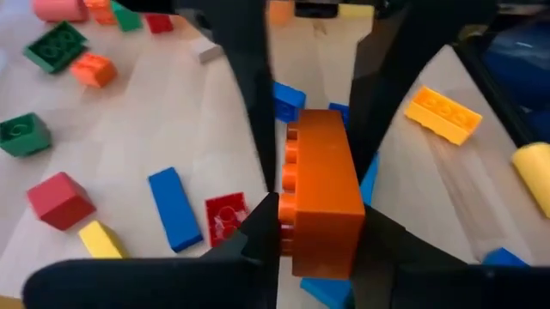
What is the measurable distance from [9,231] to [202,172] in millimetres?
163

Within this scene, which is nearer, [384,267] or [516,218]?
[384,267]

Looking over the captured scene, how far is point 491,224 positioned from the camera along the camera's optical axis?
0.769 feet

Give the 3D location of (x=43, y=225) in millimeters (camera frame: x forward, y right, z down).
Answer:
(233, -198, 58)

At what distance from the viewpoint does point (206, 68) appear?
34.6cm

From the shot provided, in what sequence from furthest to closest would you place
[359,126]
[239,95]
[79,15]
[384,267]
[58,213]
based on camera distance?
1. [79,15]
2. [239,95]
3. [58,213]
4. [359,126]
5. [384,267]

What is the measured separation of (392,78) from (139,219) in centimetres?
22.5

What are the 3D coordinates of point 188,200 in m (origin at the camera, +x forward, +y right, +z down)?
(0.246, -0.079, 0.038)

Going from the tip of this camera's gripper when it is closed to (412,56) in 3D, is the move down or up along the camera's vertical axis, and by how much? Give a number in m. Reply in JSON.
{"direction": "up", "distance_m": 0.054}

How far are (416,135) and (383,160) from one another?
0.172 ft

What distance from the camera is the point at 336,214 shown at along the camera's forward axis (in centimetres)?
7.6

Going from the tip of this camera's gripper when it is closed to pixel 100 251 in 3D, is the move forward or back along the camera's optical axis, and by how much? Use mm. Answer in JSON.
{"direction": "forward", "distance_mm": 88}

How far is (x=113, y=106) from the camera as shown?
1.014 ft

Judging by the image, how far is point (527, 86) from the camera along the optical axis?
0.81 meters

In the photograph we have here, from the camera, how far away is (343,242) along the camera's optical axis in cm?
8.1

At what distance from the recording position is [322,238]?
81 mm

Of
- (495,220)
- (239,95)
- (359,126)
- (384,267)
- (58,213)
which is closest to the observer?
(384,267)

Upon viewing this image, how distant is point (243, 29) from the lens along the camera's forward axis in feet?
0.30

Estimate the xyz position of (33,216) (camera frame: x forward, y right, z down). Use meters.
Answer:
(0.237, -0.210, 0.051)

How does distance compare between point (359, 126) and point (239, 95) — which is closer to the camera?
point (359, 126)

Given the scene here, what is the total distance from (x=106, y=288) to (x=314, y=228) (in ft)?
0.18

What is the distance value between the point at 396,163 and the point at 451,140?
0.209 ft

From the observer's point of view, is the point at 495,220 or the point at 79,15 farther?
the point at 79,15

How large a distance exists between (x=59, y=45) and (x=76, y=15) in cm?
8.0

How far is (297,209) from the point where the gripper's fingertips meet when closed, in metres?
0.03

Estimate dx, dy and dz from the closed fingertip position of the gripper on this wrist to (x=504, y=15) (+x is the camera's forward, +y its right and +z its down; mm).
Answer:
(1, 81, -76)

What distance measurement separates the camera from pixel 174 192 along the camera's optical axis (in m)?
0.24
